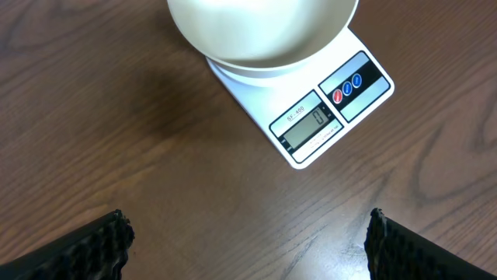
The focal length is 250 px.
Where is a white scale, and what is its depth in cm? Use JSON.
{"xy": [306, 105], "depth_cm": 28.6}
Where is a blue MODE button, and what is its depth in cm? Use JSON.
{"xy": [356, 78], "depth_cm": 28.9}
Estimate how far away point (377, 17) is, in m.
0.315
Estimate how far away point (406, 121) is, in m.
0.297
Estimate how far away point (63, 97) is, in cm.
32.0
